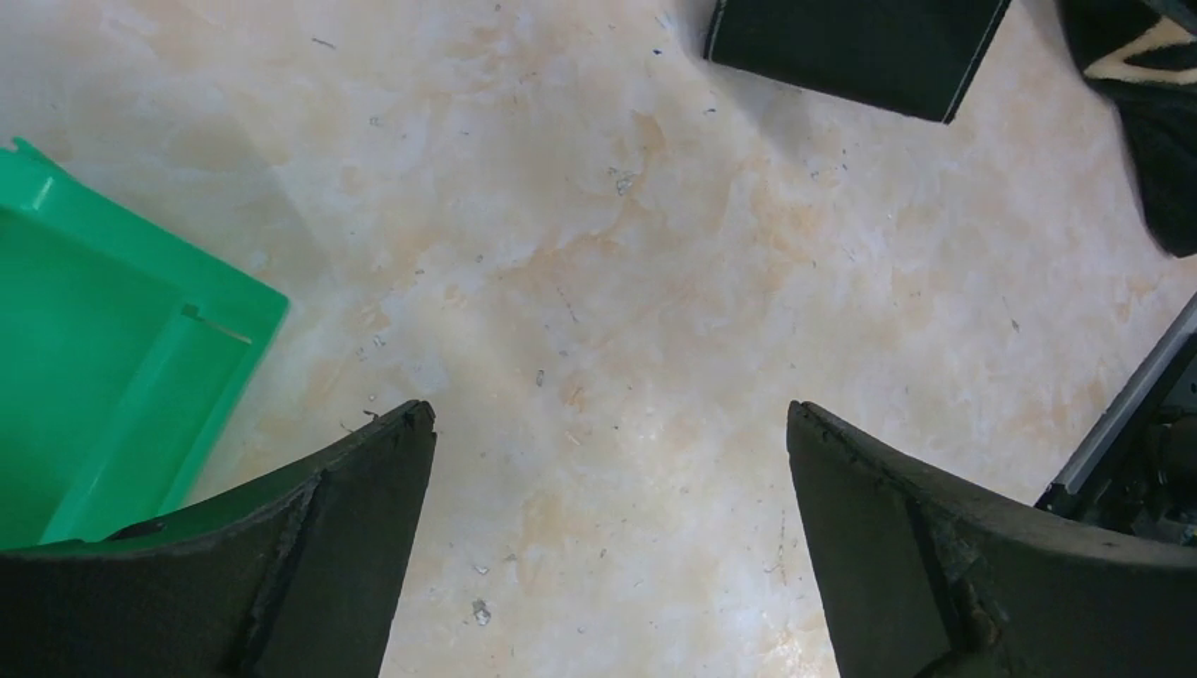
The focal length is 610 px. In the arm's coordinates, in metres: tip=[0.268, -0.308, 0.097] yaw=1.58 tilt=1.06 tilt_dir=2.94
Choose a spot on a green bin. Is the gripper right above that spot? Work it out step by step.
Green bin: at (99, 382)
Where the gripper would land: (528, 422)
Offset right in the image ≈ -0.131 m
Offset up in the image ≈ 0.010 m
Image right, in the arm's axes = (cos(yaw), sin(yaw)) = (cos(1.58), sin(1.58)) = (-0.009, 1.000)
Image up, in the arm's axes = (-sin(yaw), cos(yaw)) = (-1.000, -0.009)
Move = offset right × image right + offset up × image up = -0.131 × (-0.009, 1.000) + 0.010 × (-1.000, -0.009) = (-0.009, -0.131) m
New position = tip + move = (0.268, -0.308) + (-0.009, -0.131) = (0.259, -0.439) m
Distance to move = √((-0.009)² + (-0.131)²) = 0.131 m
Lined up (within 0.02 m)? 0.131 ≥ 0.02, so no
